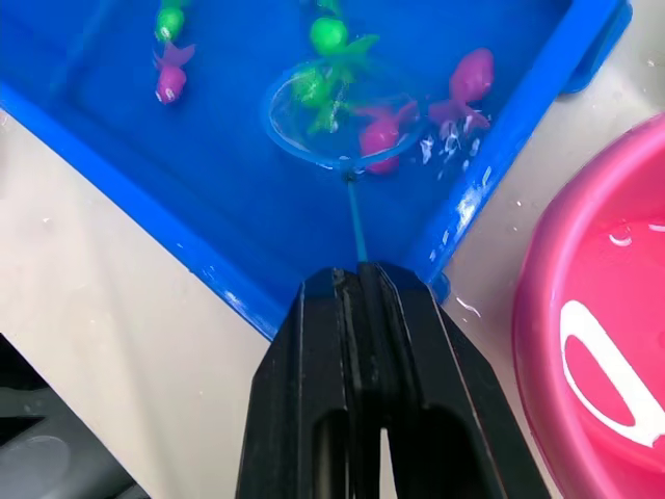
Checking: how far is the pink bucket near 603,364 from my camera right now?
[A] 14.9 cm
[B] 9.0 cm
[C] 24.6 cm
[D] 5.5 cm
[A] 14.9 cm

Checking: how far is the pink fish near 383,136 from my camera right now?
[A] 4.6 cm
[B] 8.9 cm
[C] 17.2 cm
[C] 17.2 cm

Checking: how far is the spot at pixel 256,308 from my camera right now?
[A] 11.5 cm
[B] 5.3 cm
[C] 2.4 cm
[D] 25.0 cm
[A] 11.5 cm

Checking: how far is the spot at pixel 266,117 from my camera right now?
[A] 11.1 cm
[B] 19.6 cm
[B] 19.6 cm

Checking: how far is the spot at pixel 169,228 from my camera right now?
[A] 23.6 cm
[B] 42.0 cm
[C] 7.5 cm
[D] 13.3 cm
[D] 13.3 cm

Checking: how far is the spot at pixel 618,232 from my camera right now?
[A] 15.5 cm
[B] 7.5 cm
[A] 15.5 cm

